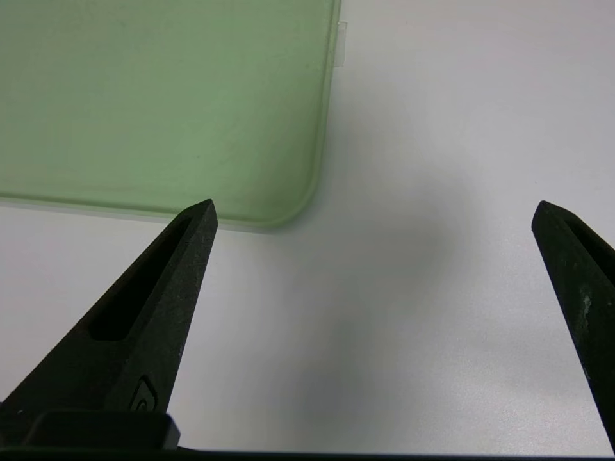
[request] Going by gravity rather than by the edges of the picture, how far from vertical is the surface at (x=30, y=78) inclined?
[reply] around 90 deg
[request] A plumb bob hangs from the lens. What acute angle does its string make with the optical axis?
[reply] around 18 deg
